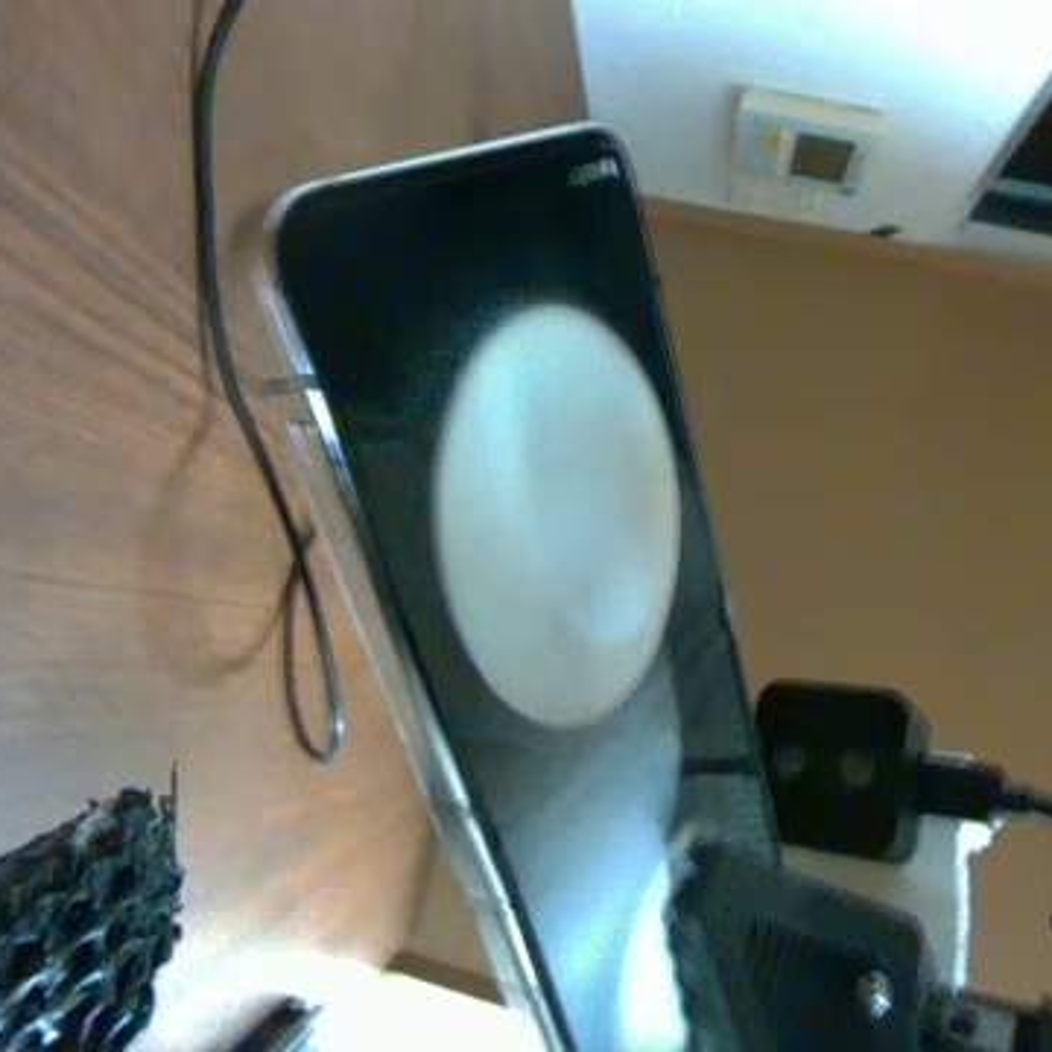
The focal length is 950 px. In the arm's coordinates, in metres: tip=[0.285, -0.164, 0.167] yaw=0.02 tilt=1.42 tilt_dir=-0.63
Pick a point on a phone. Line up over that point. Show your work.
Phone: at (466, 305)
Spot straight below the gripper: left of the picture
Error right in the picture: about 0.056 m
Error up in the picture: about 0.013 m
Picture right, in the arm's axes = (cos(yaw), sin(yaw)) = (cos(0.02), sin(0.02)) = (1.000, 0.020)
Picture up, in the arm's axes = (-sin(yaw), cos(yaw)) = (-0.020, 1.000)
Move = error right * picture right + error up * picture up = 0.056 * (1.000, 0.020) + 0.013 * (-0.020, 1.000) = (0.056, 0.014) m
Goal = tip + move = (0.285, -0.164) + (0.056, 0.014) = (0.341, -0.150) m
Length of the move = sqrt(0.056^2 + 0.014^2) = 0.058 m
Lined up to begin with (within 0.02 m)? 0.058 >= 0.02, so no
